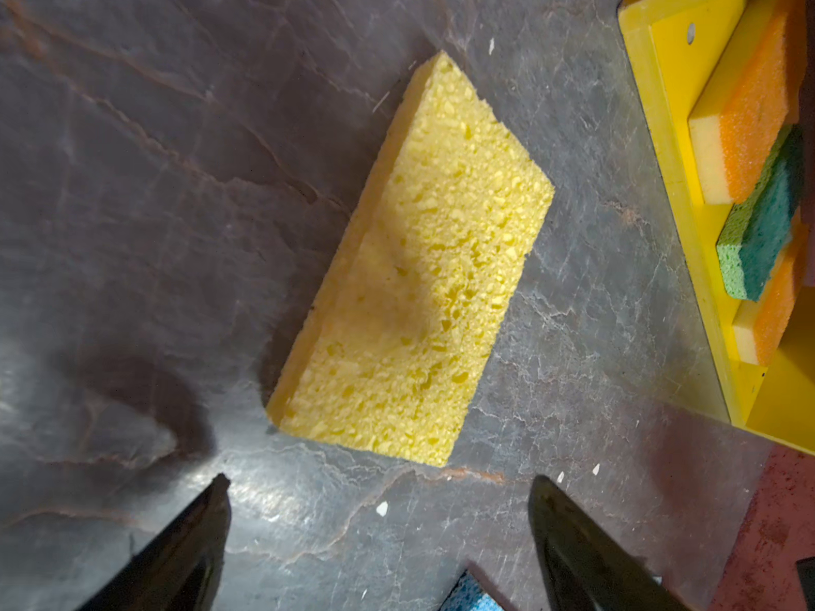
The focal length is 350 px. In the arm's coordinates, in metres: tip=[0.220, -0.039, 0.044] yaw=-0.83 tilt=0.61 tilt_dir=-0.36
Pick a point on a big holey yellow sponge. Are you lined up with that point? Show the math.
Big holey yellow sponge: pixel (398, 334)
Where the gripper would land if lowered straight down: (339, 454)
Offset right in the image ≈ 0.023 m
Offset up in the image ≈ 0.034 m
Image right, in the arm's axes = (cos(yaw), sin(yaw)) = (cos(-0.83), sin(-0.83)) = (0.675, -0.738)
Image up, in the arm's axes = (-sin(yaw), cos(yaw)) = (0.738, 0.675)
Move = offset right × image right + offset up × image up = 0.023 × (0.675, -0.738) + 0.034 × (0.738, 0.675) = (0.041, 0.006) m
New position = tip + move = (0.220, -0.039) + (0.041, 0.006) = (0.261, -0.033) m
Length of the move = √(0.041² + 0.006²) = 0.041 m
Lined up (within 0.02 m)? 0.041 ≥ 0.02, so no
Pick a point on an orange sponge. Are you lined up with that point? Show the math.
Orange sponge: pixel (760, 319)
Where the gripper would land if lowered straight down: (339, 454)
Offset right in the image ≈ 0.414 m
Offset up in the image ≈ -0.011 m (as if seen from straight overhead; perspective puts the point's pixel above the landing spot)
Image right, in the arm's axes = (cos(yaw), sin(yaw)) = (cos(-0.83), sin(-0.83)) = (0.675, -0.738)
Image up, in the arm's axes = (-sin(yaw), cos(yaw)) = (0.738, 0.675)
Move = offset right × image right + offset up × image up = 0.414 × (0.675, -0.738) + (-0.011) × (0.738, 0.675) = (0.271, -0.313) m
New position = tip + move = (0.220, -0.039) + (0.271, -0.313) = (0.491, -0.352) m
Length of the move = √(0.271² + (-0.313)²) = 0.414 m
Lined up (within 0.02 m)? 0.414 ≥ 0.02, so no
